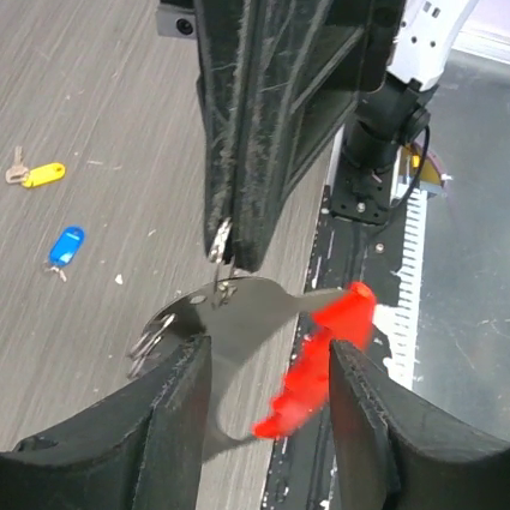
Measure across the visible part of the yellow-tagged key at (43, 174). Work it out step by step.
Physical size ≈ 4.5 cm
Edge pixels: (24, 180), (64, 169)
Size in pixels = √((64 − 24)² + (180 − 169)²) = 41 px
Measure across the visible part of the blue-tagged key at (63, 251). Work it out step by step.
Physical size ≈ 5.4 cm
Edge pixels: (55, 271), (75, 225)
Size in pixels = √((75 − 55)² + (271 − 225)²) = 50 px
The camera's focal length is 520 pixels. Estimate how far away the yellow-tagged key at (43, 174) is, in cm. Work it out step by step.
Distance = focal length × physical size ÷ size in pixels = 520 × 4.5 ÷ 41 = 57.1 cm
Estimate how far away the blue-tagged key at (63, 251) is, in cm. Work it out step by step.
Distance = focal length × physical size ÷ size in pixels = 520 × 5.4 ÷ 50 = 56.2 cm
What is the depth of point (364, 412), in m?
0.088
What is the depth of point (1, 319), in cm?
50.2
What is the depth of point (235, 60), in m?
0.115
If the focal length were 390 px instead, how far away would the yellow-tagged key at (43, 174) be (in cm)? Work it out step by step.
Distance = focal length × physical size ÷ size in pixels = 390 × 4.5 ÷ 41 = 42.8 cm
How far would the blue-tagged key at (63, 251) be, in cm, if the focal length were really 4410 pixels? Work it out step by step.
Distance = focal length × physical size ÷ size in pixels = 4410 × 5.4 ÷ 50 = 476.3 cm
